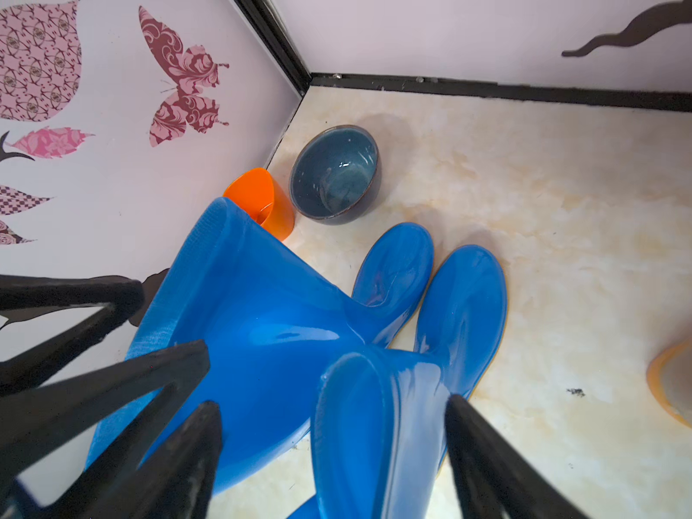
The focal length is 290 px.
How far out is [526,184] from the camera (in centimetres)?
35.8

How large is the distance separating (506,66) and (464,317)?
1.109 feet

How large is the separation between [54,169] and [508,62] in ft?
2.074

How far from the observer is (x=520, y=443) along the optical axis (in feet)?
0.968

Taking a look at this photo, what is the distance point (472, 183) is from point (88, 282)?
396mm

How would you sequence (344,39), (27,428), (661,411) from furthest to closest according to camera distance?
(344,39), (661,411), (27,428)

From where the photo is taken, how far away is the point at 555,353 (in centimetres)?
30.3

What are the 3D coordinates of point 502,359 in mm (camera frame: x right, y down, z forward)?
(165, 98, 320)

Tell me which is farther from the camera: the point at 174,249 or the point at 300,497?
the point at 174,249

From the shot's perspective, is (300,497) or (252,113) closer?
(300,497)

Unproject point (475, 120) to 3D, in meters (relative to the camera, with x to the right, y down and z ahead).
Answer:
(0.179, -0.181, 0.409)

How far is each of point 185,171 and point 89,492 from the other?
515 millimetres

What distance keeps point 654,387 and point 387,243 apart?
0.262 meters

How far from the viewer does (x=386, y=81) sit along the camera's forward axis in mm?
508

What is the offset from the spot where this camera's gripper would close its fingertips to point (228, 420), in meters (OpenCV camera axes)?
(-0.060, 0.033, 0.059)

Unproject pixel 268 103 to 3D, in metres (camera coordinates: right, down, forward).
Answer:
(-0.162, -0.303, 0.589)

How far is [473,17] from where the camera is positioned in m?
0.371

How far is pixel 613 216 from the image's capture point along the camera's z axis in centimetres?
31.4

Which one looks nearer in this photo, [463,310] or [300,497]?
[463,310]

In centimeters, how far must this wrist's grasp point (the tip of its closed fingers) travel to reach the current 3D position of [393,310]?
23.4

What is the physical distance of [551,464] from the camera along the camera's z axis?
0.282m

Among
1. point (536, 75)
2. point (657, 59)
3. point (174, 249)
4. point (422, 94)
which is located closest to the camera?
point (657, 59)

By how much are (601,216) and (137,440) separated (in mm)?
419

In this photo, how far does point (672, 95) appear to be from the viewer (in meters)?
0.338

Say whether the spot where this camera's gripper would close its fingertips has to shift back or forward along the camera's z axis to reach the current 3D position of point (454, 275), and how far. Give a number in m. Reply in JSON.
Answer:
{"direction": "forward", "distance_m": 0.220}

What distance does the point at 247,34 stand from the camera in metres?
0.508

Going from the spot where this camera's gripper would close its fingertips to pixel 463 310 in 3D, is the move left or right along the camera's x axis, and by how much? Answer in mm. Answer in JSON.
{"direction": "right", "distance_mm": 121}
